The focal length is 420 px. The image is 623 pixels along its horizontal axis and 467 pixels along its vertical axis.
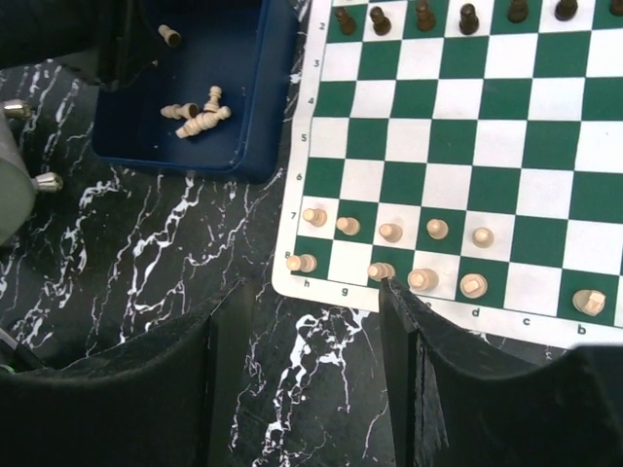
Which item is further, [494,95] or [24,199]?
[24,199]

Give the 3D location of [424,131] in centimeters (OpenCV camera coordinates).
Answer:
(9.6, -8.6, 35.3)

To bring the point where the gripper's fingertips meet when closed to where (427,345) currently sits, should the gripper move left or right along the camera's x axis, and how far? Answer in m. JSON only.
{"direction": "right", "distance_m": 0.023}

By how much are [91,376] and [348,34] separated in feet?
1.291

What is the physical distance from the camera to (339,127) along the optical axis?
0.386 m

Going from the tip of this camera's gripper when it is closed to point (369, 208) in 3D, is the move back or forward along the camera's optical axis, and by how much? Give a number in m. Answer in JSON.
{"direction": "forward", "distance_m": 0.219}

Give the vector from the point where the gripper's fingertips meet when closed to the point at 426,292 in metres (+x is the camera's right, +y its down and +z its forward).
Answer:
(0.094, 0.029, 0.192)

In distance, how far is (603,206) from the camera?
0.294 meters

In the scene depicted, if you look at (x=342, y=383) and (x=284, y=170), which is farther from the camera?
(x=284, y=170)

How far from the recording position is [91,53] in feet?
1.064

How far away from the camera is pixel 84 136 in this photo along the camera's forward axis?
52.9cm

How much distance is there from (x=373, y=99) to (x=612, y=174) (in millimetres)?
199

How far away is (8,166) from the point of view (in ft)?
1.474

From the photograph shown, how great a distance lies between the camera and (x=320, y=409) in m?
0.370

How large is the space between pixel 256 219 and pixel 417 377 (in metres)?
0.346

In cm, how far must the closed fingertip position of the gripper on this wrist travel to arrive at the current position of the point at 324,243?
23.4

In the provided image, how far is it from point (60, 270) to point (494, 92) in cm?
51.4

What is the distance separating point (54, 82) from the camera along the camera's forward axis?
0.561m

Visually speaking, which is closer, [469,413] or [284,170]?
[469,413]

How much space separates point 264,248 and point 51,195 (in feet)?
1.040

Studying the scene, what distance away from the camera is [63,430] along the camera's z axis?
0.168ft

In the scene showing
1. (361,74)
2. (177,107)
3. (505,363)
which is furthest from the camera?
(177,107)

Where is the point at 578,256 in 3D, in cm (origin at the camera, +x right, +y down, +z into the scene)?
(19.7, 1.7, 29.7)

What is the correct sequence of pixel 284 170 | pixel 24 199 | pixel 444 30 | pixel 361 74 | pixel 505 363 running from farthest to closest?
pixel 24 199 > pixel 284 170 > pixel 361 74 > pixel 444 30 > pixel 505 363

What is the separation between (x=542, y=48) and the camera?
32.1cm

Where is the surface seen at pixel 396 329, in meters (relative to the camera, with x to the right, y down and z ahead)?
(0.021, 0.024, 0.103)

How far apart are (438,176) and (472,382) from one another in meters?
0.316
